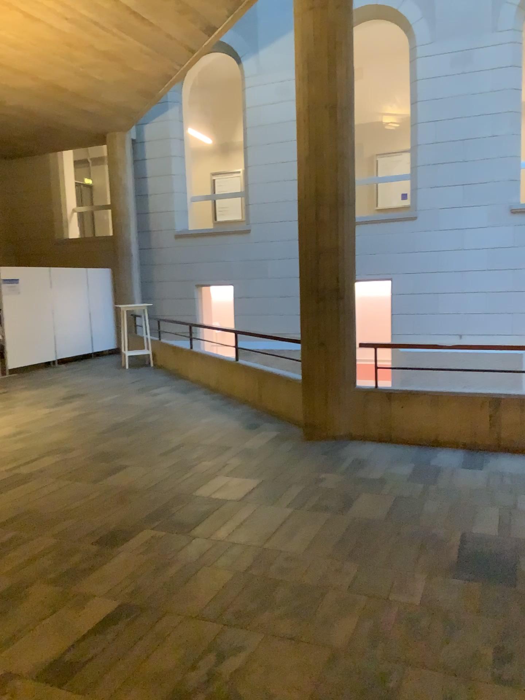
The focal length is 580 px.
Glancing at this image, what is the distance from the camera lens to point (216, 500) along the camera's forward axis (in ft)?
13.5

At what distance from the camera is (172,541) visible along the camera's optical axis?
11.4 feet

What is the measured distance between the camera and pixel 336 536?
3.48 meters

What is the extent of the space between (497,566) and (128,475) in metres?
2.81

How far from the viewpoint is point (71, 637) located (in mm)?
2568

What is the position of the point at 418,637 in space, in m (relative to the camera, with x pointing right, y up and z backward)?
(0.67, -1.26, -2.49)

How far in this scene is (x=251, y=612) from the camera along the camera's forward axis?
8.89 ft

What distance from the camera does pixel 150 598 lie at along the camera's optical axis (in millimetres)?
2854

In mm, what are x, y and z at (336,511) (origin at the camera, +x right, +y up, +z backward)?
(495, -1117, -3848)

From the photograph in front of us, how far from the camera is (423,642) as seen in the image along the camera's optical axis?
8.07ft

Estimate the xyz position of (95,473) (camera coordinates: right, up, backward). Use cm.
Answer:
(-135, -106, -474)

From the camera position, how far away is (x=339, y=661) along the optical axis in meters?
2.36

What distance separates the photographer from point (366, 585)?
115 inches

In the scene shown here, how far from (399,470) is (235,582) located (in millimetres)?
2083
